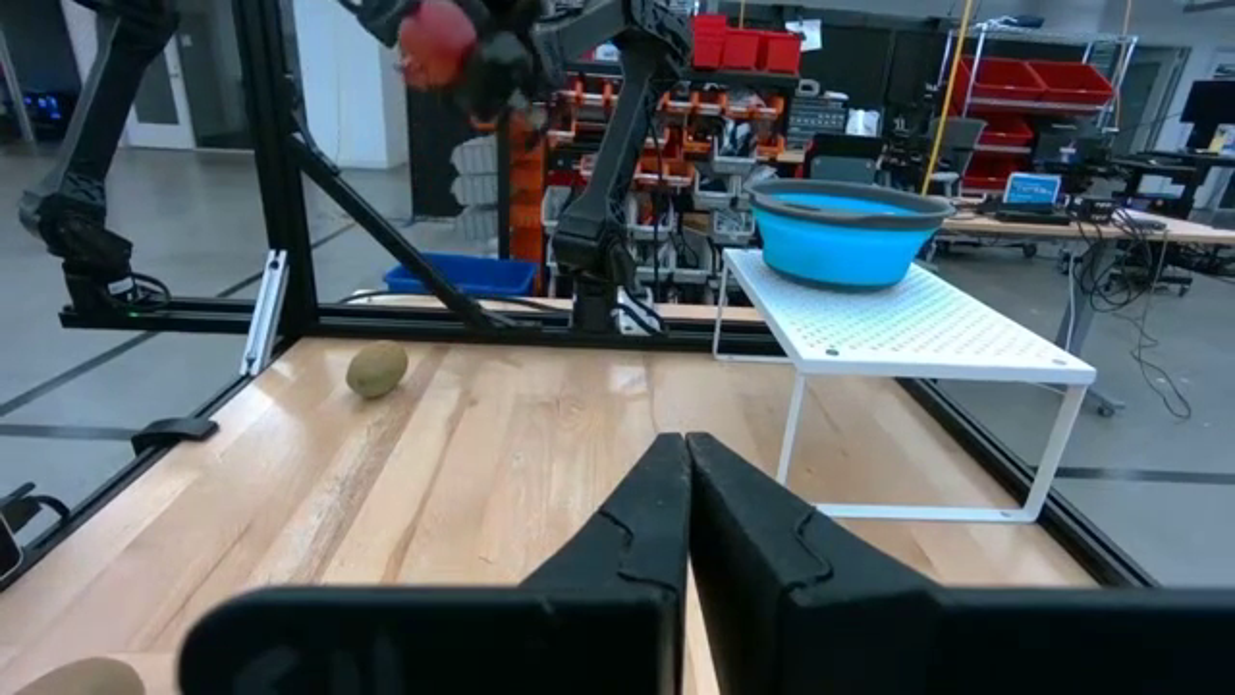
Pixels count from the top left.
Measured point to point, the white perforated stand @ 915,331 and the kiwi @ 379,363 are 49.7 cm apart.
The camera sees the white perforated stand @ 915,331 at a depth of 50.2 cm.
Relative to the camera, the kiwi @ 379,363 sits at a depth of 62.5 cm.
For the kiwi @ 379,363, the width is 6.4 cm.
